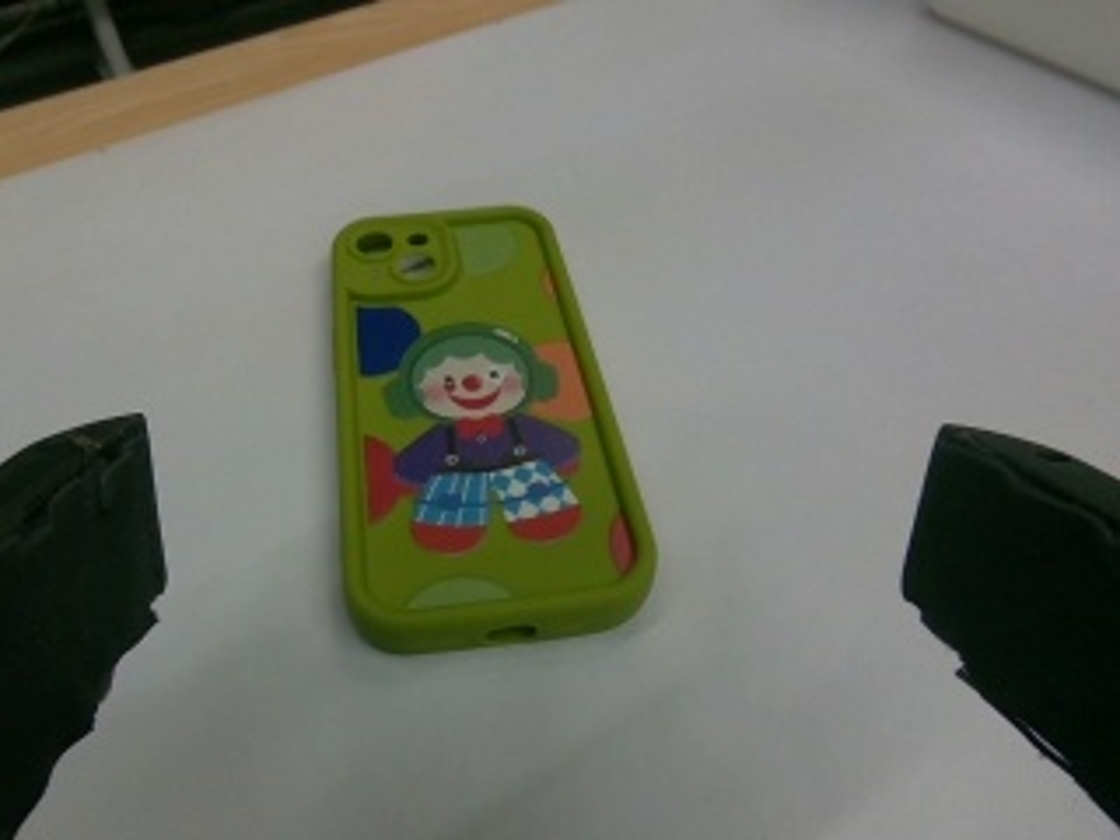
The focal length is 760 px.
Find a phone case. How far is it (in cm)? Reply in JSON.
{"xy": [502, 551], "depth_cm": 18.4}
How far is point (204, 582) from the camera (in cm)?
19.1
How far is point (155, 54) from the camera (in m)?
1.657
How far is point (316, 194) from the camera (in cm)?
29.1
